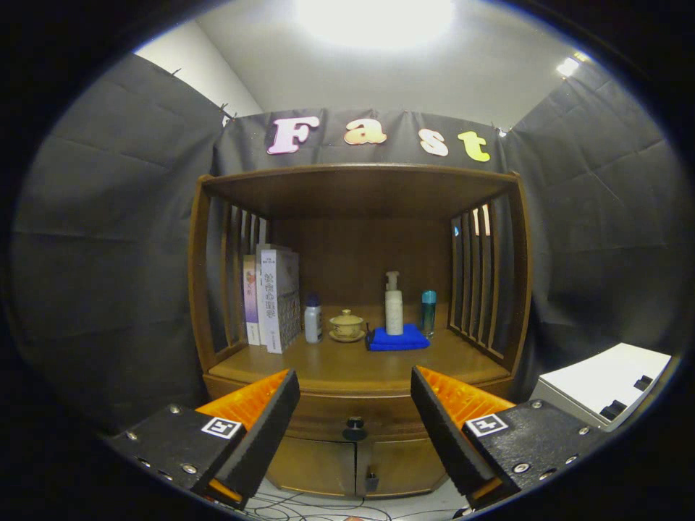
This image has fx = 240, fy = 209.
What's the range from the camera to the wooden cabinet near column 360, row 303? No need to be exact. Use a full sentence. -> The wooden cabinet near column 360, row 303 is at a depth of 66 cm.
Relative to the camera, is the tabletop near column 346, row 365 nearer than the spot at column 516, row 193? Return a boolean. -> false
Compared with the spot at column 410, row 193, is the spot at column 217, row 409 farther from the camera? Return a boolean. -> false
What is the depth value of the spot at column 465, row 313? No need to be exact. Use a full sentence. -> From the lens, the spot at column 465, row 313 is about 53 cm away.
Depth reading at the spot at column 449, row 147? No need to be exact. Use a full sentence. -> The photo places the spot at column 449, row 147 at a depth of 112 cm.
